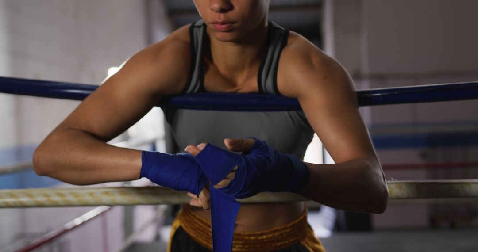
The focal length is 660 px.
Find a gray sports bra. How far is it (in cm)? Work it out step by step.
Location: (235, 121)
Edges: (162, 108), (303, 113)
Size in the image = √((303 - 162)² + (113 - 108)²) = 141 px
Actual size ≈ 28.6 cm
Depth = focal length × actual size / size in the image = 660 × 28.6 / 141 = 133.9 cm
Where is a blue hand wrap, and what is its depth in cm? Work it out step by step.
Location: (254, 169)
Edges: (199, 164), (308, 175)
Size in the image = √((308 - 199)² + (175 - 164)²) = 110 px
Actual size ≈ 16.3 cm
Depth = focal length × actual size / size in the image = 660 × 16.3 / 110 = 97.8 cm
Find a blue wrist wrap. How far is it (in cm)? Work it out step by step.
Location: (173, 171)
Edges: (141, 160), (207, 181)
Size in the image = √((207 - 141)² + (181 - 160)²) = 69 px
Actual size ≈ 11.4 cm
Depth = focal length × actual size / size in the image = 660 × 11.4 / 69 = 109.0 cm
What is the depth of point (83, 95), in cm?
131.4
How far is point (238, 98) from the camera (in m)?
1.279
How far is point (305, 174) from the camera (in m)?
1.044
